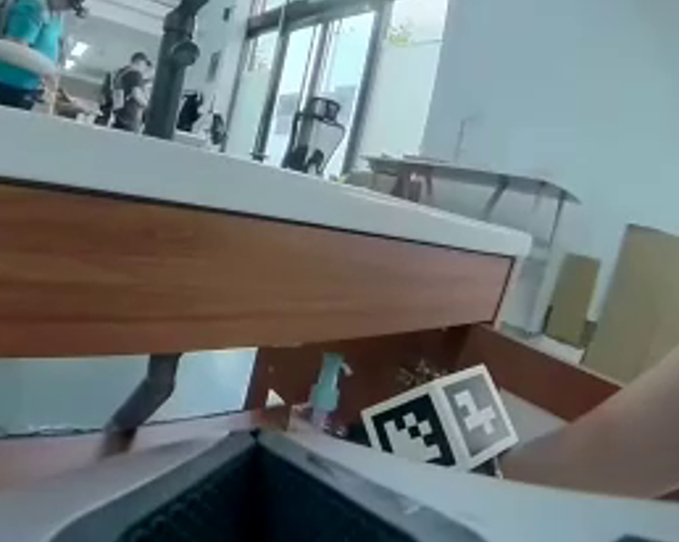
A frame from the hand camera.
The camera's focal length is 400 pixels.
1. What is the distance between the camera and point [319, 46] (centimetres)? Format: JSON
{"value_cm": 391.8}
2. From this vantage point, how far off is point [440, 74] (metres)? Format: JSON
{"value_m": 2.733}
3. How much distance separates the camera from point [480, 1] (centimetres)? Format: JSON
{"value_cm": 248.1}
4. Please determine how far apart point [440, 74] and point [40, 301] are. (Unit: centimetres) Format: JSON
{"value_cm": 309.4}
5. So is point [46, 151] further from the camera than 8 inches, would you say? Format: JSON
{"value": false}
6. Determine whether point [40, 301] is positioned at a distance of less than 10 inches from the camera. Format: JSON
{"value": true}
